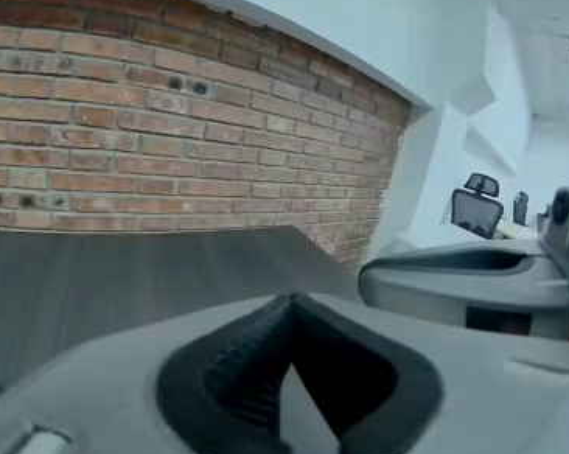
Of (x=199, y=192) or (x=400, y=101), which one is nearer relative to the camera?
(x=199, y=192)

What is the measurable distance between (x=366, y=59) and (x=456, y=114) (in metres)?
0.786

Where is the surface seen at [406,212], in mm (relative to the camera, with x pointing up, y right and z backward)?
(66, 678, -1220)

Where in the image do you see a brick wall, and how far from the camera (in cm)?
(104, 117), 46.8 cm

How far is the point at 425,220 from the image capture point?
49.82 inches

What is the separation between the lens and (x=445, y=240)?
1135mm

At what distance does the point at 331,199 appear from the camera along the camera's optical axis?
1.042 m

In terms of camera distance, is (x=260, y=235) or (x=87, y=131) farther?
(x=260, y=235)

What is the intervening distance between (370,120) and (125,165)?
3.189 ft

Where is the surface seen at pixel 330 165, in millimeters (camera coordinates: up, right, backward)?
(253, 192, -941)

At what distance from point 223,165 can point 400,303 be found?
0.685 m

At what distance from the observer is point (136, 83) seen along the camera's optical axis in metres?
0.465

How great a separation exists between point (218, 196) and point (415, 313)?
0.714m

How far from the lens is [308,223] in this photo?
102.5cm

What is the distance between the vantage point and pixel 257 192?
816 millimetres

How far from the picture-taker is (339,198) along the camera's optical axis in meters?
1.065

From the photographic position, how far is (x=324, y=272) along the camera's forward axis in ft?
2.139

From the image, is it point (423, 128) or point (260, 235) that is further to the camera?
point (423, 128)
